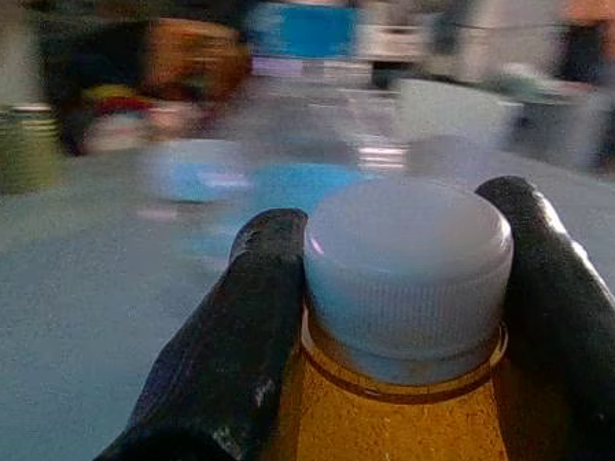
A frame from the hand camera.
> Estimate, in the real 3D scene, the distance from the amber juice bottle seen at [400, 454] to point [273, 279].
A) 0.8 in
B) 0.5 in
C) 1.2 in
C
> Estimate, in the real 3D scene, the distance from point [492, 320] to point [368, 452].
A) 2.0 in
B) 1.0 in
B
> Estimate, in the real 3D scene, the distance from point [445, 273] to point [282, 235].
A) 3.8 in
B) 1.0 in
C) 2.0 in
B
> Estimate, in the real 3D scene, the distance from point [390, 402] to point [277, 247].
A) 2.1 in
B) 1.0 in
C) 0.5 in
B
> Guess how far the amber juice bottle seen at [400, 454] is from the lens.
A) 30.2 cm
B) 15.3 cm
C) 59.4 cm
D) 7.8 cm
D
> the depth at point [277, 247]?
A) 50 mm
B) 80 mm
B
